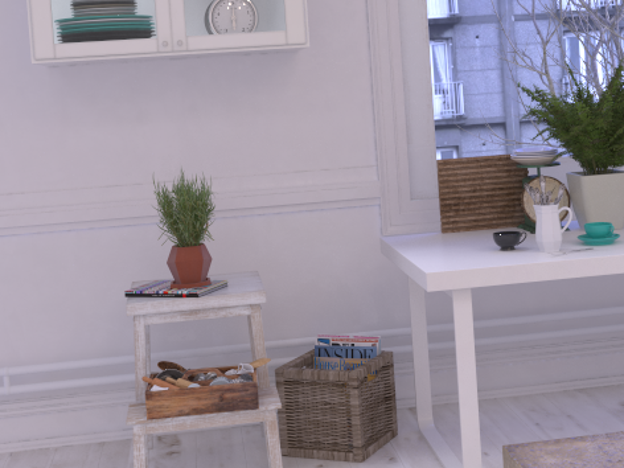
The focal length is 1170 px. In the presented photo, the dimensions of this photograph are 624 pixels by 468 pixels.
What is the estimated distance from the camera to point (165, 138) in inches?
154

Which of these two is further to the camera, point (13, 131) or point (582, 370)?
point (582, 370)

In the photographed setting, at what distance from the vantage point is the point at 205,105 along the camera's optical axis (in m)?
3.92

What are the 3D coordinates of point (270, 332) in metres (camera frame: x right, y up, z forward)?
(-0.14, -0.33, 4.04)

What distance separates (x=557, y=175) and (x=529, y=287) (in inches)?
16.1

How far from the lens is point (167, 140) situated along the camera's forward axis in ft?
12.9

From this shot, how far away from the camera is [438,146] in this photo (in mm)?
7416

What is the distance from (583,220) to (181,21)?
1.36 metres

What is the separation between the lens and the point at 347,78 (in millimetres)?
3959

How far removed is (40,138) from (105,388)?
33.7 inches

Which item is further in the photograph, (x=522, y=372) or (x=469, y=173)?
(x=522, y=372)

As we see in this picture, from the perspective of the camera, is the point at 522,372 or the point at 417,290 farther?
the point at 522,372

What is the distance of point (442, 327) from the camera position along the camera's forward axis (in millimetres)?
4029

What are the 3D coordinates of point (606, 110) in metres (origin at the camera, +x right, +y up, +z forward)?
(0.89, 0.37, 3.48)

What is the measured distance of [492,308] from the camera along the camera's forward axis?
4112mm

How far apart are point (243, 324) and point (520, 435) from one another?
1.00 m

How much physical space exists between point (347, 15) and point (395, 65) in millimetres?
239

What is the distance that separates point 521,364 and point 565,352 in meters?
0.16

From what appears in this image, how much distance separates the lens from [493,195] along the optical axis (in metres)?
3.75

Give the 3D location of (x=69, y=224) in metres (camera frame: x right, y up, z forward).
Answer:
(-0.79, 0.04, 3.91)

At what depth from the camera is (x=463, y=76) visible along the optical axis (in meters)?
7.38
